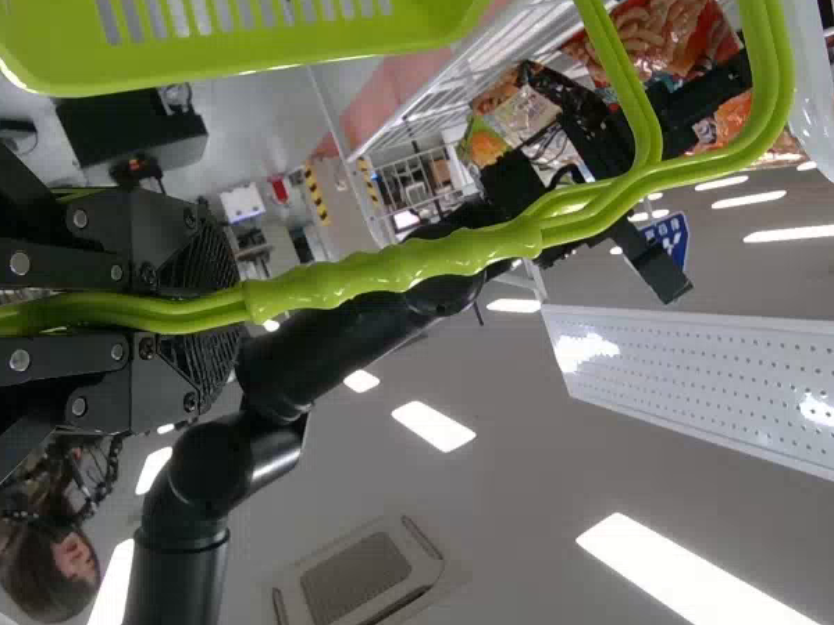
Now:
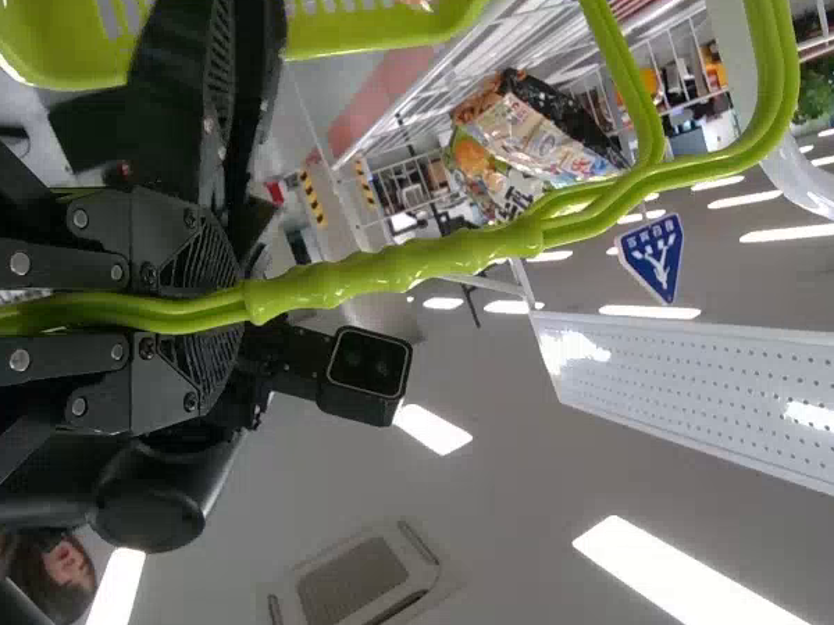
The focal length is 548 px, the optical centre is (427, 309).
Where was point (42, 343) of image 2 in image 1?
on the gripper
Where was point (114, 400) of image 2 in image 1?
on the gripper
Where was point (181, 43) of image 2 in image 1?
moved
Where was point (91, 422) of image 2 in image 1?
on the gripper
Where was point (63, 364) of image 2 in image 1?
on the gripper
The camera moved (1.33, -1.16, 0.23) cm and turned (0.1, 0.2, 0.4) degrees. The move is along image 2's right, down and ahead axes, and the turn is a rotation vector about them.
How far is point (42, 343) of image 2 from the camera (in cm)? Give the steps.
In image 1: it moves with the camera, so can't triangulate
Depth ≈ 11.5 cm
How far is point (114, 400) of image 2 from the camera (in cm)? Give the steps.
In image 1: it moves with the camera, so can't triangulate
Depth ≈ 13.7 cm
